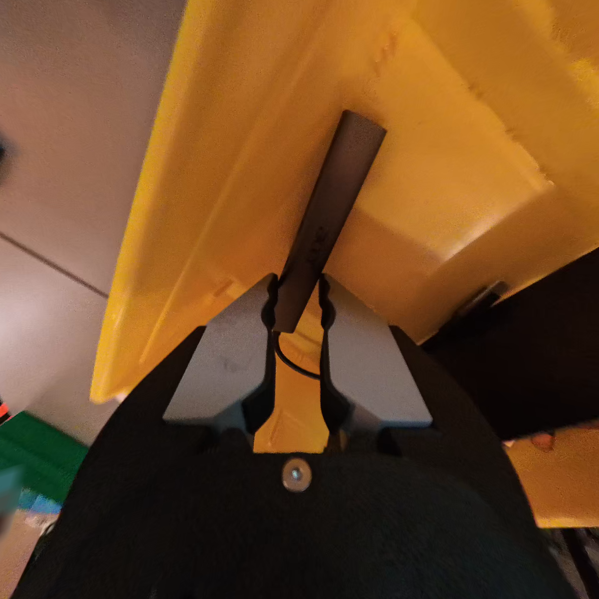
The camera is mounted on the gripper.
What's the camera depth reading for the spot at pixel 485,362? Roughly is fine. Say it as you would aloud.
Answer:
thirteen centimetres
Depth reading at the spot at pixel 304,200? Roughly is fine. Say it as you would aloud.
Answer:
fifteen centimetres
Is it the case that the yellow bin near 246,136 is closer to the camera than the long dark grey hub near 337,207? Answer yes or no.
Answer:
yes
What distance separates the yellow bin near 246,136 from the long dark grey hub near 337,207? Roughly is fine. Say it as you would aloud.
Answer:
seven centimetres
